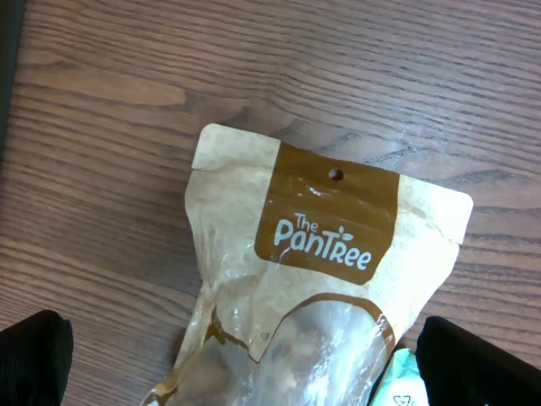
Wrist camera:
Prompt: whats the distance to the brown paper snack pouch from the gripper fingers
[A] 0.20m [B] 0.10m [C] 0.05m [D] 0.03m
Response: B

